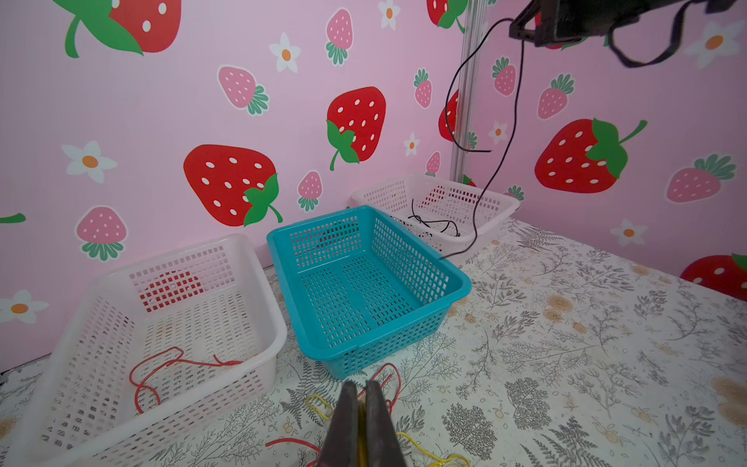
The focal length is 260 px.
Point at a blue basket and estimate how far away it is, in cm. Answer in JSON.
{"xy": [372, 290], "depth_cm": 54.3}
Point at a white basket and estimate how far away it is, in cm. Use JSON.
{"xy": [193, 299], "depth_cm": 54.9}
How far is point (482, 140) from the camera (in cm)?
83.9
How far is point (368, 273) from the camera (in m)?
0.592
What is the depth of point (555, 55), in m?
0.616
